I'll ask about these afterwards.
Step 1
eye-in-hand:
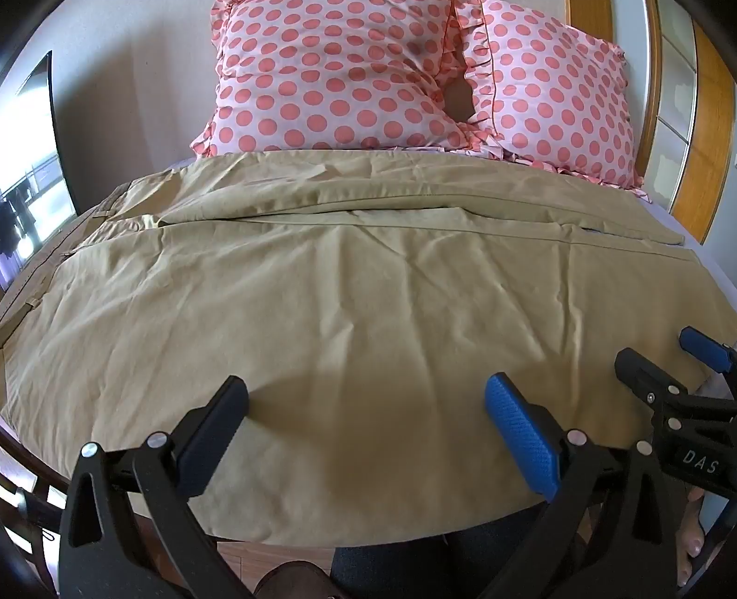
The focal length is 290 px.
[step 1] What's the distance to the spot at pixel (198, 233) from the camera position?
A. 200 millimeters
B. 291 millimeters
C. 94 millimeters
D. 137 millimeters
A
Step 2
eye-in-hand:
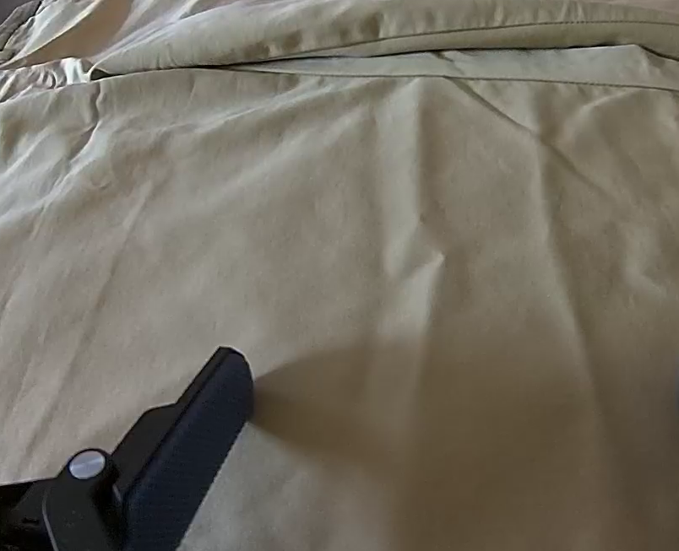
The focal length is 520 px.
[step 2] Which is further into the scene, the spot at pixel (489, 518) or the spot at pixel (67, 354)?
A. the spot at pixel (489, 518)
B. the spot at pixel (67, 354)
B
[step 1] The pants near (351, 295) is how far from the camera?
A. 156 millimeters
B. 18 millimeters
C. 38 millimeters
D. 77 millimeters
A
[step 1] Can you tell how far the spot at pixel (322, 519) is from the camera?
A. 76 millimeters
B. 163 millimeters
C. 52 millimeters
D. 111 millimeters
A
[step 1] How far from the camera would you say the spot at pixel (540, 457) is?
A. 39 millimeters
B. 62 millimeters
B
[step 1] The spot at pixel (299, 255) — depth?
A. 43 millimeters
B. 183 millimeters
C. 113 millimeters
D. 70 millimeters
B
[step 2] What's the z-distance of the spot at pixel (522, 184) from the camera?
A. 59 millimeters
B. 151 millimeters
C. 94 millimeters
B
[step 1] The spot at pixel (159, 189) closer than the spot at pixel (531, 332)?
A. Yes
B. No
B
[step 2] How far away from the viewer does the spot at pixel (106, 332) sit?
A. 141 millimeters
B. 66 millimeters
A
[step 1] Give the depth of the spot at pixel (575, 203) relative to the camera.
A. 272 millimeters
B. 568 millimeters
A
